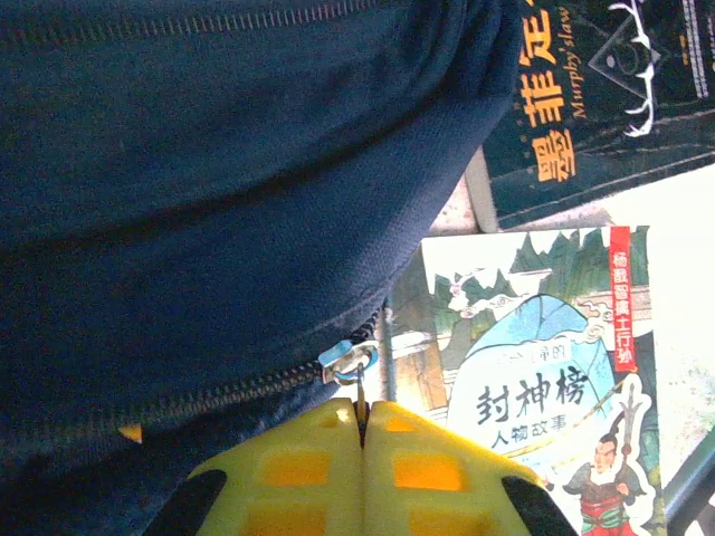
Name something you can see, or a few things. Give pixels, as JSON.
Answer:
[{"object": "slider", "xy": [350, 360]}]

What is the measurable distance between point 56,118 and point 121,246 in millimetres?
41

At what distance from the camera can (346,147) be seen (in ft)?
0.56

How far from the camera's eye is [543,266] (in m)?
0.24

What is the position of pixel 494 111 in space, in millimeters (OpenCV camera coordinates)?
(64, -73, 203)

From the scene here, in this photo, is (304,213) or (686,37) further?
(686,37)

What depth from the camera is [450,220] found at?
0.22 m

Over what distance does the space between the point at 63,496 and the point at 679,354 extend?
1.157ft

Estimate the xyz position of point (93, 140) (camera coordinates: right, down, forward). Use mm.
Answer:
(-82, -39, 133)

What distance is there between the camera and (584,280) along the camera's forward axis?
0.25 metres

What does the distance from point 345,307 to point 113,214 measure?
0.09 m

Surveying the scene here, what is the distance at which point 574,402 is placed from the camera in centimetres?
25.0

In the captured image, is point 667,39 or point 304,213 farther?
point 667,39

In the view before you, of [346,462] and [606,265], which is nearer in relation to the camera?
[346,462]

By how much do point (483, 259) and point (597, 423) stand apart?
0.415ft

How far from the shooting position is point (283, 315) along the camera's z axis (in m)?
0.16

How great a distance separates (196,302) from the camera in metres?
0.15

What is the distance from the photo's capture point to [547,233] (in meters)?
0.24
